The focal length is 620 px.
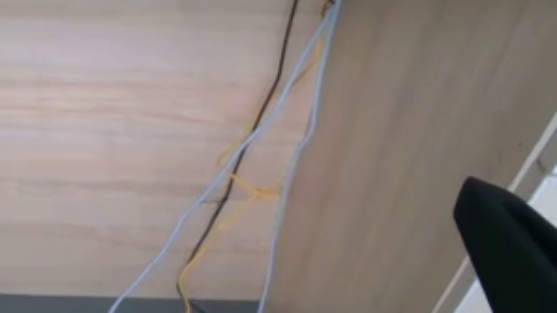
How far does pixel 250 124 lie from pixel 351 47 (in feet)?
0.777

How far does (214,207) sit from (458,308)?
2.118 feet

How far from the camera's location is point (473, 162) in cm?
53.9

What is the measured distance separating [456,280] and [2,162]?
772mm

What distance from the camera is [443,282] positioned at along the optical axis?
1.836 ft

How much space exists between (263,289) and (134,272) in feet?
0.869

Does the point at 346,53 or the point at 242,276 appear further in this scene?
the point at 242,276

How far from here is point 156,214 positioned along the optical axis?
1.119 m

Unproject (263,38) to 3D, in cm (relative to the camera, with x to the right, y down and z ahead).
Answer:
(-2.4, -16.3, 91.9)

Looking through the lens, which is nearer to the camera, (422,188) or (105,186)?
(422,188)

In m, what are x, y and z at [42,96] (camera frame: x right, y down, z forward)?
(-0.360, -0.092, 0.936)

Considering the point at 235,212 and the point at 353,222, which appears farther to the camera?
the point at 235,212

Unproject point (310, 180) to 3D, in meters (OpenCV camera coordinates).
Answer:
(0.047, 0.041, 0.989)

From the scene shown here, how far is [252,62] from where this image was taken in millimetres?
942

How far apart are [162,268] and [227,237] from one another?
161mm

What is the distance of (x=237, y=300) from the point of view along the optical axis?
1296 mm

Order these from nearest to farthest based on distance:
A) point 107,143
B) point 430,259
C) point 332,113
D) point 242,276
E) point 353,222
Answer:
point 430,259 < point 353,222 < point 332,113 < point 107,143 < point 242,276

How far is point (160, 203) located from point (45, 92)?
0.286 meters

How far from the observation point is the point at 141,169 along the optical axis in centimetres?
104.9

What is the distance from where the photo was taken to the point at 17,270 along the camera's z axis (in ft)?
3.891

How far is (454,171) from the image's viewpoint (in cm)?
56.8

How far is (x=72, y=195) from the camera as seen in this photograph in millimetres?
1072

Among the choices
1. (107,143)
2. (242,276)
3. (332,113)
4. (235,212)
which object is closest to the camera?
(332,113)
